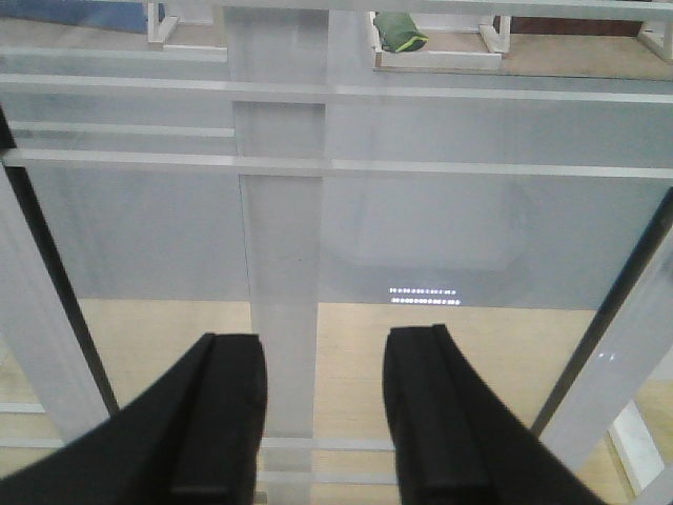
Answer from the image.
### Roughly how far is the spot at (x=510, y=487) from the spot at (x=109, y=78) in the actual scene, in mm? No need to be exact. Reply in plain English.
A string stretched from the spot at (x=510, y=487) to the spot at (x=109, y=78) would measure 410mm.

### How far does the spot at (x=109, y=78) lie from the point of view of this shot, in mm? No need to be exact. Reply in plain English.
Measured from the camera, the spot at (x=109, y=78) is 401mm away.

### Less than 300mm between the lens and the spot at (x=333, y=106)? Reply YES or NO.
NO

